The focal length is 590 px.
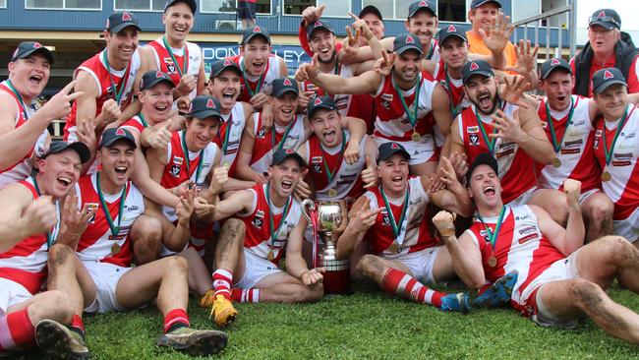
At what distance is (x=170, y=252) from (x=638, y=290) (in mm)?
3986

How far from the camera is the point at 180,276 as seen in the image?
15.1 feet

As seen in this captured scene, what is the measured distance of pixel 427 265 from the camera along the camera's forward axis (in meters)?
5.86

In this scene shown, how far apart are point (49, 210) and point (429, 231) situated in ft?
13.1

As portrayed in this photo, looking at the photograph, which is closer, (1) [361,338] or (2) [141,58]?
(1) [361,338]

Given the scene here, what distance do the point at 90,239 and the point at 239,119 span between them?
2162 mm

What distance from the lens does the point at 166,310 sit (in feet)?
14.3

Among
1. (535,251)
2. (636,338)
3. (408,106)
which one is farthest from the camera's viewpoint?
(408,106)

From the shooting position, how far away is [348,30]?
6.56 metres

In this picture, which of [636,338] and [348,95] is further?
[348,95]

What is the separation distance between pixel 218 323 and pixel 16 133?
205 cm

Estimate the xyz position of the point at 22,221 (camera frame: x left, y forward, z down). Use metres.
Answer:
(1.60, 3.15, 0.22)

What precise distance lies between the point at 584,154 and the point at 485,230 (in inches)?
65.6

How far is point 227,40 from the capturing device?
83.7ft

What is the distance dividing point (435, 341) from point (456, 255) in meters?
0.87

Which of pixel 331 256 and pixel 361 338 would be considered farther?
pixel 331 256

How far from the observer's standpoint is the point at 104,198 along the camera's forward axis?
509 cm

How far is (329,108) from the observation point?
6203 mm

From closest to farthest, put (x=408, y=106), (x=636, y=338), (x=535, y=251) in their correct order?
(x=636, y=338) → (x=535, y=251) → (x=408, y=106)

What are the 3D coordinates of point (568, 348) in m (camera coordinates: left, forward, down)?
(-1.73, 4.06, 1.17)

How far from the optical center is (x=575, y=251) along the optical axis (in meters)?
4.82

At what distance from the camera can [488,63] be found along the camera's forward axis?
6027 millimetres

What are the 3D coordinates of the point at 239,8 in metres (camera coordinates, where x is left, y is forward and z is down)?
(3.23, 23.64, -6.92)
